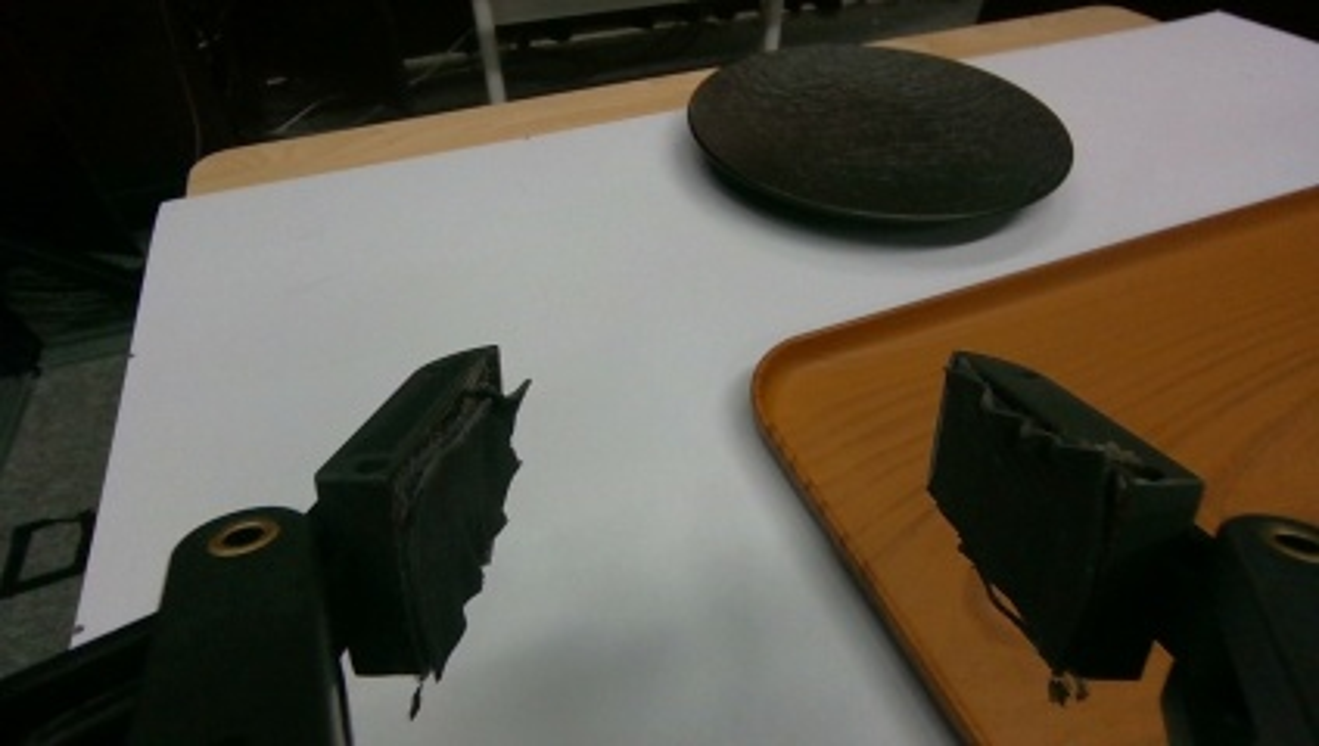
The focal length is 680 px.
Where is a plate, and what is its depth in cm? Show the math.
Location: (866, 132)
Endpoints: (688, 113), (1071, 156)
Span in the image = sqrt((1071 - 688)**2 + (156 - 113)**2) = 385 px
Real span ~ 20.6 cm
Depth = focal length * real span / span in the image = 680 * 20.6 / 385 = 36.4 cm
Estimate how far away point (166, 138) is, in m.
1.198
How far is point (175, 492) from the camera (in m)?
0.233
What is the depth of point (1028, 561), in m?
0.082
